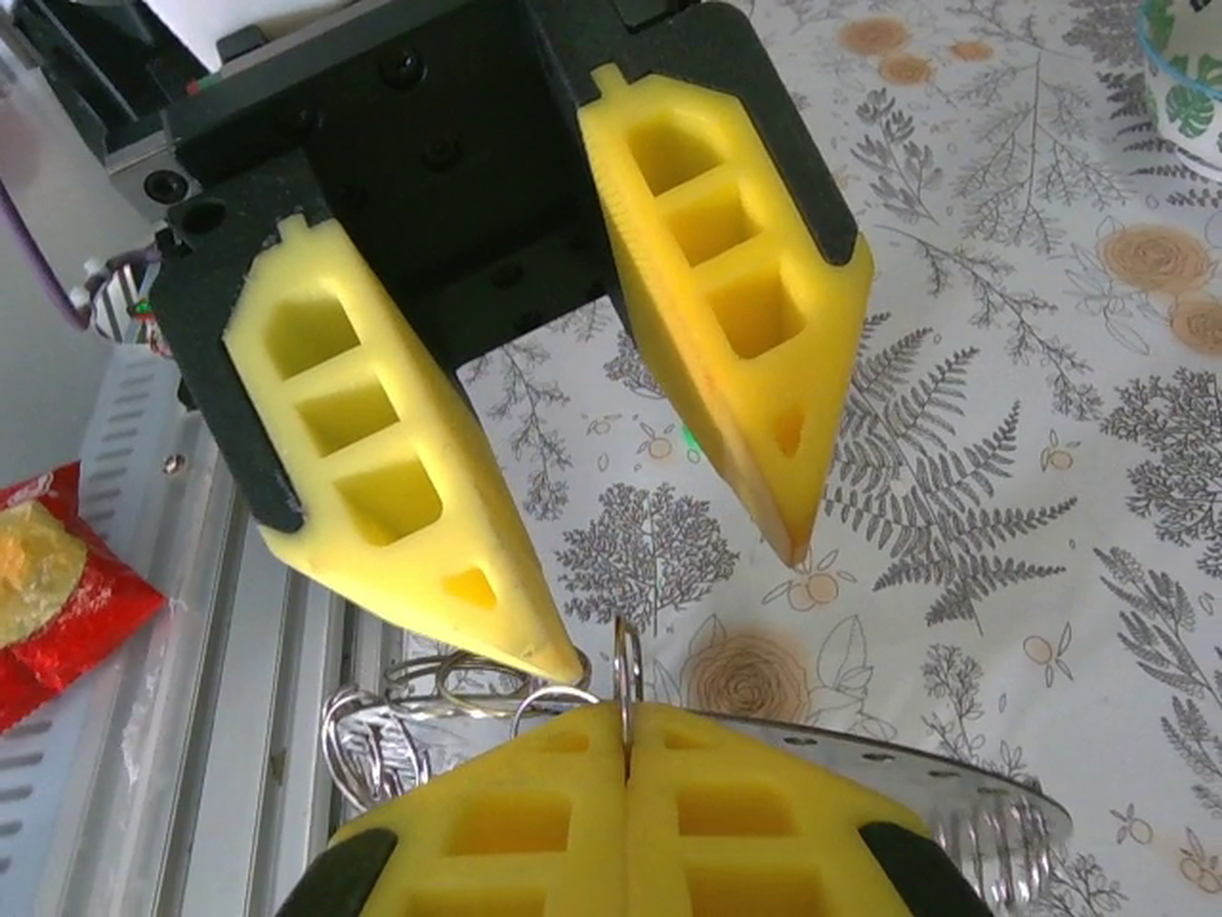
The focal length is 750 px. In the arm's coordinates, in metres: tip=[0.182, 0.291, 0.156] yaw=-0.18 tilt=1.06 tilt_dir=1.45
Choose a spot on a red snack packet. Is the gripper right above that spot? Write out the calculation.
Red snack packet: at (107, 606)
Spot straight below the gripper: (683, 875)
Error right in the picture ≈ -0.200 m
Error up in the picture ≈ 0.089 m
Picture right, in the arm's axes = (cos(yaw), sin(yaw)) = (cos(-0.18), sin(-0.18)) = (0.984, -0.179)
Picture up, in the arm's axes = (-sin(yaw), cos(yaw)) = (0.179, 0.984)
Move = error right × picture right + error up × picture up = -0.200 × (0.984, -0.179) + 0.089 × (0.179, 0.984) = (-0.181, 0.123) m
Target = tip + move = (0.182, 0.291) + (-0.181, 0.123) = (0.001, 0.414) m
Distance to move = √((-0.181)² + 0.123²) = 0.219 m
Lined up (within 0.02 m)? 0.219 ≥ 0.02, so no
